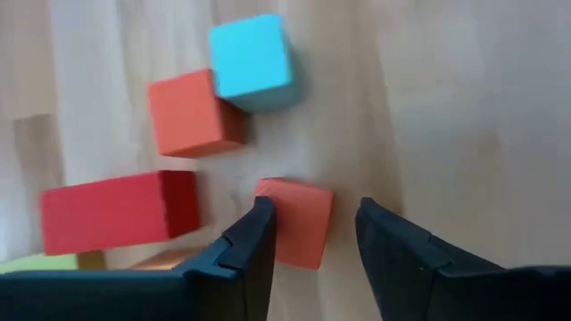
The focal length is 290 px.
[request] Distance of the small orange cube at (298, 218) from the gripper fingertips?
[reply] Approximately 8 millimeters
